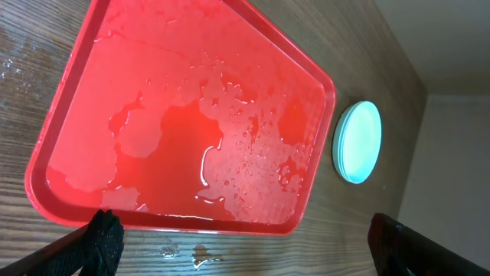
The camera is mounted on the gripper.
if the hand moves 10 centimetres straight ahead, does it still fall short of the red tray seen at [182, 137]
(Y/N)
Y
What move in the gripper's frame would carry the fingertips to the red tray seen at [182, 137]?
left 7.5 centimetres / down 5.8 centimetres / forward 19.9 centimetres
